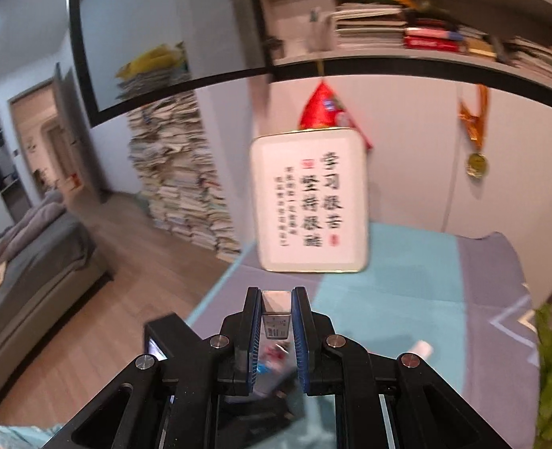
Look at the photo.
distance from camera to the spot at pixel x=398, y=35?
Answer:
0.431 meters
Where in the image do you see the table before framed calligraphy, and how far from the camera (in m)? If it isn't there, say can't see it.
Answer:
x=310, y=205, 0.409 meters
